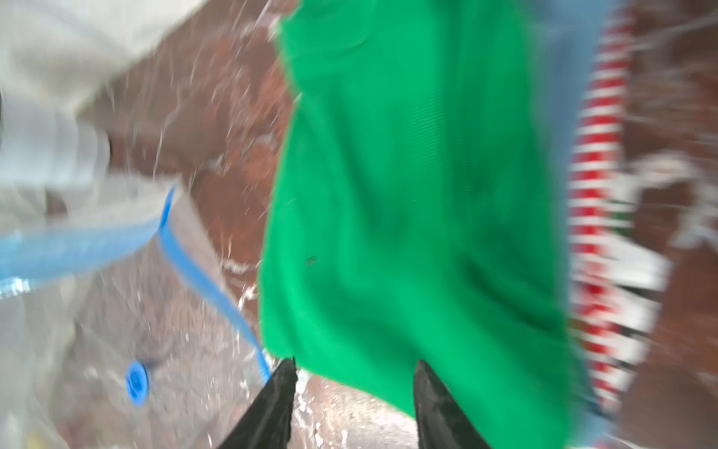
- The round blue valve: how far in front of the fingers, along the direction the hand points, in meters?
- Roughly 0.16 meters.
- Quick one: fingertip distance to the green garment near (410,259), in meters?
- Roughly 0.07 meters.
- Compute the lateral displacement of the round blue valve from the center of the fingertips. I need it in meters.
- Left: 0.31 meters.
